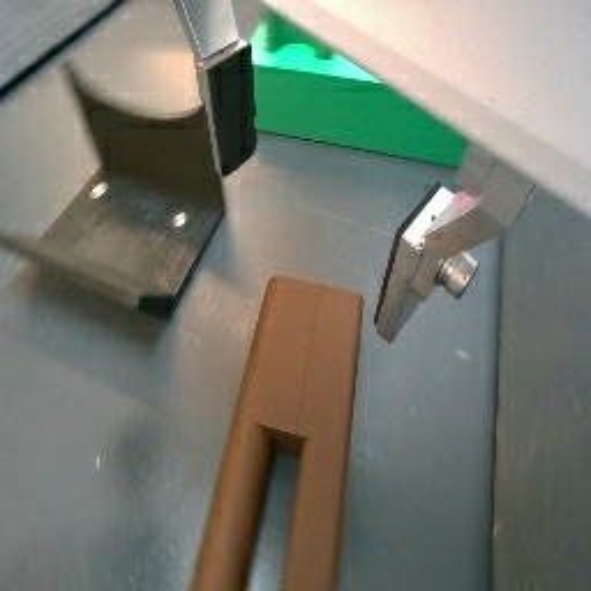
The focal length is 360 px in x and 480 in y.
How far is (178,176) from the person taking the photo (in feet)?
0.92

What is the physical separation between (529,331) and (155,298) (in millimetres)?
226

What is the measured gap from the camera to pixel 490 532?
178 millimetres

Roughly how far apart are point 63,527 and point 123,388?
2.39 inches

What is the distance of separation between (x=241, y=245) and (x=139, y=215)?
8.3 centimetres

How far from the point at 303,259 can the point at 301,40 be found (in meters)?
0.16

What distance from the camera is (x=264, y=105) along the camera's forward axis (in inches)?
12.90

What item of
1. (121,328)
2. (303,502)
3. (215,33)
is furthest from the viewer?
(121,328)

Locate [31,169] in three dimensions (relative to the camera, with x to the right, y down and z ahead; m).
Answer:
(-0.234, -0.086, 0.324)

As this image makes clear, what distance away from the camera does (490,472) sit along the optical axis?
0.19 metres

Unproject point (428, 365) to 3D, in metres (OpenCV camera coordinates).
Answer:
(0.087, 0.033, 0.225)

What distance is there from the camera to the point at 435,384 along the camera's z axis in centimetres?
21.9

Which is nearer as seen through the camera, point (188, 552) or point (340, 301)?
point (188, 552)

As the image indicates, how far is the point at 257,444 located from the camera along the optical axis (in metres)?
0.18

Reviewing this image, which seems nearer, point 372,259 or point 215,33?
point 215,33

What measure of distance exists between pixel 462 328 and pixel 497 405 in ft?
0.15

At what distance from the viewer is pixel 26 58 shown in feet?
1.30

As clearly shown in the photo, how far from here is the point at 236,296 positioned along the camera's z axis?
252 mm

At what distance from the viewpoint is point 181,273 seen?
25.4cm

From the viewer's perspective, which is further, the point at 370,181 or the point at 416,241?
the point at 370,181

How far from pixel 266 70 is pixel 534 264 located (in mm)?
234

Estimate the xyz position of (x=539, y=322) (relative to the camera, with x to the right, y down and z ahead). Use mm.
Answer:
(147, 12, 210)

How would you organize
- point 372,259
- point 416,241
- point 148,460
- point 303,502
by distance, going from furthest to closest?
point 372,259
point 148,460
point 303,502
point 416,241
